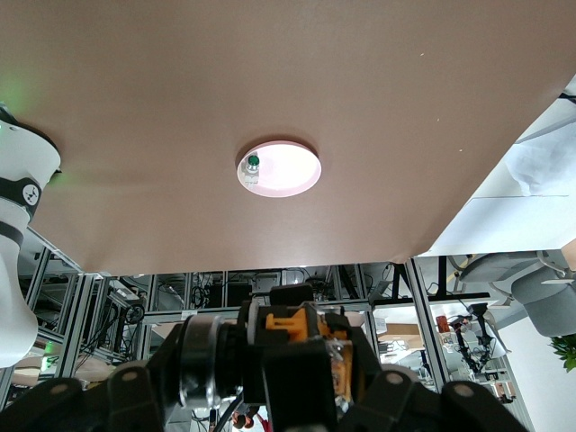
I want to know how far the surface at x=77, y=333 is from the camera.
about 124.0 cm

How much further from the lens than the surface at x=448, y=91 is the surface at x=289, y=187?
about 19.7 cm

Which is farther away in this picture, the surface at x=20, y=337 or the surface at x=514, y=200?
the surface at x=514, y=200

